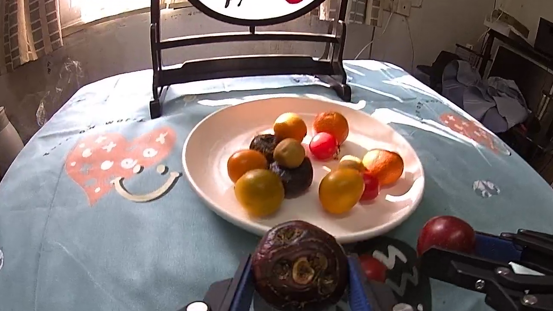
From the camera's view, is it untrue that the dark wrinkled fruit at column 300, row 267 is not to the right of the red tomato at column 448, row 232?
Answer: no
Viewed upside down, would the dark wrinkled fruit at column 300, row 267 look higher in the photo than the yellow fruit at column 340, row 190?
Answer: yes
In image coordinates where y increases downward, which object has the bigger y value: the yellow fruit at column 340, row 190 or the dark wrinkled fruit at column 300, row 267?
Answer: the dark wrinkled fruit
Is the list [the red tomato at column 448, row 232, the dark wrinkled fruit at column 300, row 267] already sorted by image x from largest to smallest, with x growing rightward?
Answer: yes
